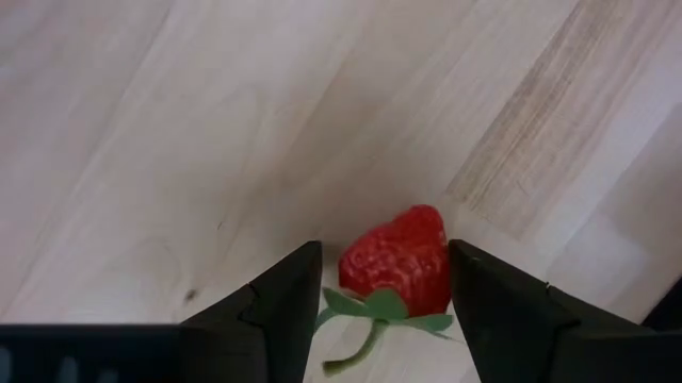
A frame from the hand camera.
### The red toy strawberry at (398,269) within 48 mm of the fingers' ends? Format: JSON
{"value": true}

